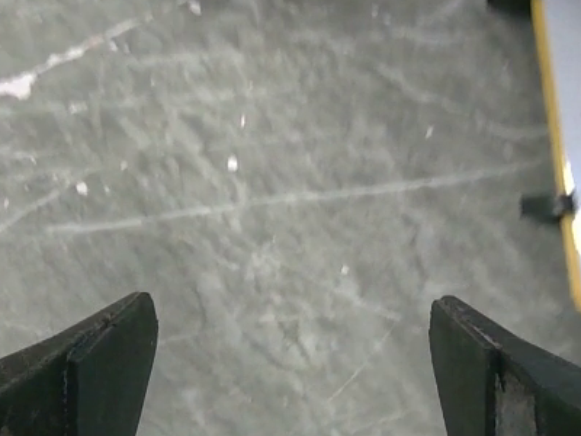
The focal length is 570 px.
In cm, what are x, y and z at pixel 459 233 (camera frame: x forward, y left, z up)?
(36.5, -11.0, -1.0)

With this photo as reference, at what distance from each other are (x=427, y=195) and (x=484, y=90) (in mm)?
85

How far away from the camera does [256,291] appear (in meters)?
0.353

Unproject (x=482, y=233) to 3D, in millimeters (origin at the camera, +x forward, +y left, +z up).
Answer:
(366, -125, -10)

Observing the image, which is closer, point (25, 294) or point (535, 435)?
point (535, 435)

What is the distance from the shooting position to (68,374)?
9.4 cm

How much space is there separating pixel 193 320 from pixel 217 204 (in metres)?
0.073

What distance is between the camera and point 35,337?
0.344 metres

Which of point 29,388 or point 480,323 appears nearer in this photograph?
point 29,388

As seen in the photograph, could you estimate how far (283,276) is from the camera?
0.356 m

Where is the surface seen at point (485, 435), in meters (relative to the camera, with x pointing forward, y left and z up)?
(0.103, -0.036, -0.040)

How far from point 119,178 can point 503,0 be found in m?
0.276

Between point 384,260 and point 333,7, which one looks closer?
point 384,260

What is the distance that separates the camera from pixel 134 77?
1.240ft

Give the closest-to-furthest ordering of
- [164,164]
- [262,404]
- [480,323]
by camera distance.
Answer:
[480,323] → [262,404] → [164,164]

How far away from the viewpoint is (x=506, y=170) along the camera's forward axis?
0.374 meters

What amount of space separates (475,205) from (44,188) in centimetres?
27.4

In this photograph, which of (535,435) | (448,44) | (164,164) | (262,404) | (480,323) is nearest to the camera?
(535,435)

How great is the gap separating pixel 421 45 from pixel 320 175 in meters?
0.116

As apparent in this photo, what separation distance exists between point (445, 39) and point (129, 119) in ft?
0.716

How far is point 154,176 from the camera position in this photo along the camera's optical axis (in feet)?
1.199

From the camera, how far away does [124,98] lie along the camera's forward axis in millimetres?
375

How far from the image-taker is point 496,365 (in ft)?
0.325
